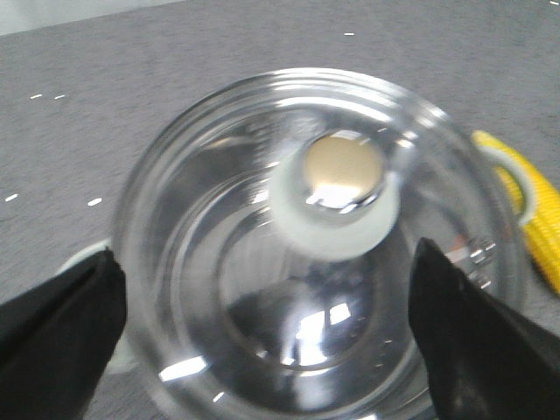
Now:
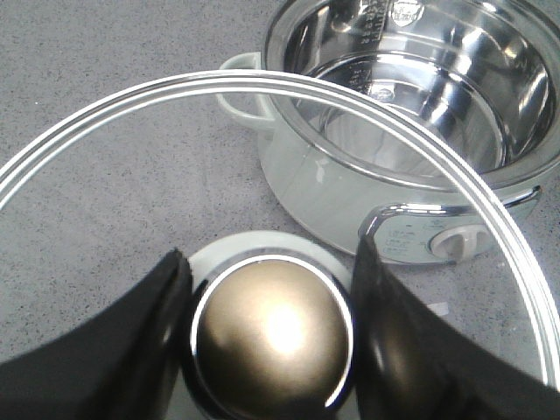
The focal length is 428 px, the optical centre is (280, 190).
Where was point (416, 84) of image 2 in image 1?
[323, 200]
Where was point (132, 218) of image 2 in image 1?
out of view
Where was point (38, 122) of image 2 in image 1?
out of view
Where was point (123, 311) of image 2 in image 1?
on the gripper
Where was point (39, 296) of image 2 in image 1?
out of view
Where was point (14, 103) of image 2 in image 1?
out of view
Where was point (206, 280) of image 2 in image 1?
moved
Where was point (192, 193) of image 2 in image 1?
hidden
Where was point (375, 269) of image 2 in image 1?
on the gripper
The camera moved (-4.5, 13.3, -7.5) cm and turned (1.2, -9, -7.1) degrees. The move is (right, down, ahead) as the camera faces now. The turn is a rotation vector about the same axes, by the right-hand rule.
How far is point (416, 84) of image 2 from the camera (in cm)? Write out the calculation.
In image 1: (323, 200)
Lens distortion: small
Without the rotation = (323, 200) rotated by (-1.2, 9, 7.1) degrees = (390, 219)
Shift in y = 219 - 84 = 135 px
Pixels from centre = 219 - 190 = 29 px
Depth = (focal length × move down - pixels from centre × move ahead) / shift = (428 × 13.3 - 29 × (-7.5)) / 135 = (5692.4 - (-217.5)) / 135 = 5909.9 / 135 = 43.8 cm
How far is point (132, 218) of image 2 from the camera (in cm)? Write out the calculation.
In image 1: out of view, so can't triangulate
Estimated depth ≈ 40.0 cm
